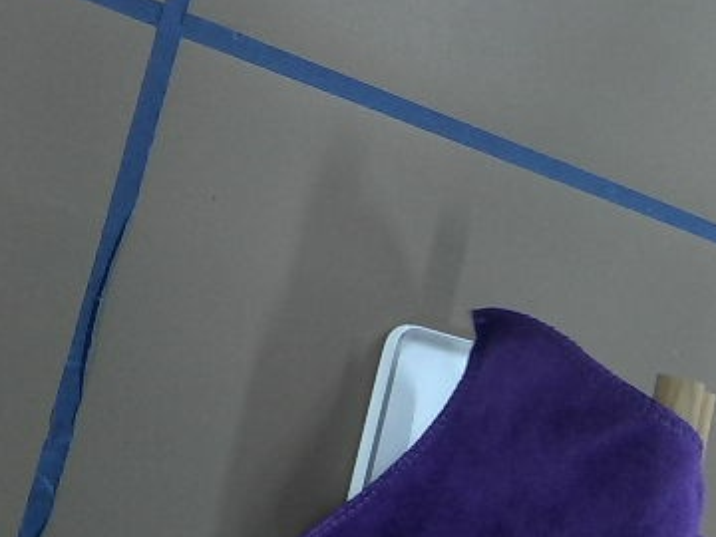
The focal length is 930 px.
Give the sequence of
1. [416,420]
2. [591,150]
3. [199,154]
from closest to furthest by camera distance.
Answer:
[199,154], [416,420], [591,150]

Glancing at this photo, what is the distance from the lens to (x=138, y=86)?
349 mm

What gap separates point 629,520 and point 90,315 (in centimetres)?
20.6

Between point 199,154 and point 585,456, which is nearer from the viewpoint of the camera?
point 585,456

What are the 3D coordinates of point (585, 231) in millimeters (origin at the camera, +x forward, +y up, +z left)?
(460, 18, -111)

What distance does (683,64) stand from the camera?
0.488m

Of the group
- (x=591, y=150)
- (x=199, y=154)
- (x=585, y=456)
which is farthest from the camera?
(x=591, y=150)

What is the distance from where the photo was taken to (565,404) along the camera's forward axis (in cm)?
34.7

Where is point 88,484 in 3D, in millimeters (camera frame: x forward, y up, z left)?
(346, -81, 101)

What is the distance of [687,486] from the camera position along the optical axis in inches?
12.48

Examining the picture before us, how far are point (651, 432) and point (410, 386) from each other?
120 mm

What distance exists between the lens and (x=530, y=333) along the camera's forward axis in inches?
14.26

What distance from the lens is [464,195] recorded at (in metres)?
0.424

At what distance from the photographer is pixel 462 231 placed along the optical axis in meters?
0.425

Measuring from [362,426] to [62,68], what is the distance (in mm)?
192

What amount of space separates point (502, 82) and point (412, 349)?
13.1cm

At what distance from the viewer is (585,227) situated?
0.460 meters

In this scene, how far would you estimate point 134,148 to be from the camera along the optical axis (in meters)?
0.349

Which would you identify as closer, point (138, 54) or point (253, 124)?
point (138, 54)

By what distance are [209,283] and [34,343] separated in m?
0.071

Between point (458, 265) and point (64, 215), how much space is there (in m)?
0.178

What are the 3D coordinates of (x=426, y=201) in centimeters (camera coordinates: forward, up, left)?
(41.4, 3.0, -3.1)

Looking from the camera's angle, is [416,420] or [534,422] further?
[416,420]
